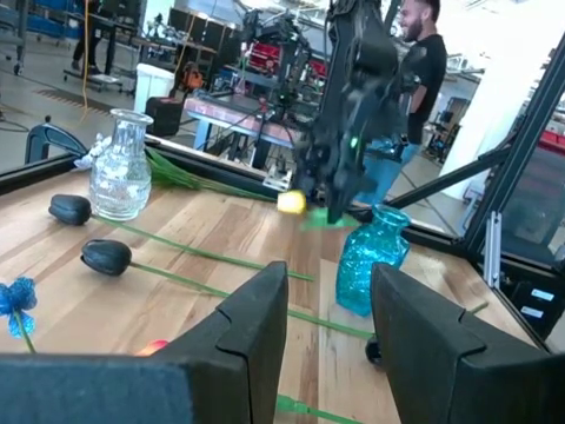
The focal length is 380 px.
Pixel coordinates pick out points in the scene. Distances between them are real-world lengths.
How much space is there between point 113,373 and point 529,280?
920mm

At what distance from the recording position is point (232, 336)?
0.06 metres

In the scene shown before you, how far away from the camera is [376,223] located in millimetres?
440

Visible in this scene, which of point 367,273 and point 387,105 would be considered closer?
point 367,273

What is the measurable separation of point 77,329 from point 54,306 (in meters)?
0.04

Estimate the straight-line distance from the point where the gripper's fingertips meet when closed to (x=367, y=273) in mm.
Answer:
338

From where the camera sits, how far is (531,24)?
148.82 inches

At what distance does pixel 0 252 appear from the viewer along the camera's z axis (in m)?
0.38

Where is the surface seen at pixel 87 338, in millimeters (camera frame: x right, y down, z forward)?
(-159, 103, 316)

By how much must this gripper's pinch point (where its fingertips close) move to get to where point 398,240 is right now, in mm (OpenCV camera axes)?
(121, 14, 331)

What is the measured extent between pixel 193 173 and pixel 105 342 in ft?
1.62

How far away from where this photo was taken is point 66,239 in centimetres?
43.7

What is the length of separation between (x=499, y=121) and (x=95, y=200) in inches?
176.59

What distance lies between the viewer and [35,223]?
1.475 ft

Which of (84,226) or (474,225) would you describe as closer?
(84,226)

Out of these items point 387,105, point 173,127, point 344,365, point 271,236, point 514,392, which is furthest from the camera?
point 173,127

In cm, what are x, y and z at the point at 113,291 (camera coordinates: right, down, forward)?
(-16.5, 7.8, 37.9)

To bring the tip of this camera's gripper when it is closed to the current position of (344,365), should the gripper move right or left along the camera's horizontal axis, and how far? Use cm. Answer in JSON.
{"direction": "right", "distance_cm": 4.6}

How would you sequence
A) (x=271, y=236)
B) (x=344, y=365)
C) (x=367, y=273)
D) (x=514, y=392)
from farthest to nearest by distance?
(x=271, y=236) > (x=367, y=273) > (x=344, y=365) > (x=514, y=392)

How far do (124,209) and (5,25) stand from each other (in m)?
5.97

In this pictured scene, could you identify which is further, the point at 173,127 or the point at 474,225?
the point at 173,127

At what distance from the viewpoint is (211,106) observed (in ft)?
5.99

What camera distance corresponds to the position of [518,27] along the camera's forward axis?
152.07 inches

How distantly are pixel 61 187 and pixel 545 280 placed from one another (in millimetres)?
911

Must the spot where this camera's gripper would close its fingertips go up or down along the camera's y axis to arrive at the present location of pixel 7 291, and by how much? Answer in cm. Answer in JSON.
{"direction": "down", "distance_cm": 3.5}

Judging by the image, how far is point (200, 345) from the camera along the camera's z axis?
6.0 centimetres

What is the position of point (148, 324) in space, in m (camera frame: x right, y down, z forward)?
(-0.121, 0.102, 0.349)
